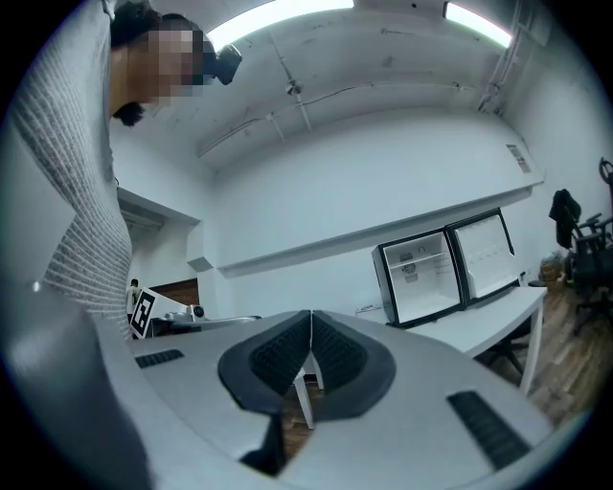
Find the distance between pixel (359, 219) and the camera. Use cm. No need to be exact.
135
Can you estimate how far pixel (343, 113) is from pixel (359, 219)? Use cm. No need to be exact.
156
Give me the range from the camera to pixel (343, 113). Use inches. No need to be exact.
62
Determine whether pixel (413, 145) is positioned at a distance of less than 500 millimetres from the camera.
no
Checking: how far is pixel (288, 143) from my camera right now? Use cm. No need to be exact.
181
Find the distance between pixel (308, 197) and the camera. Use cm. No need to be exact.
155
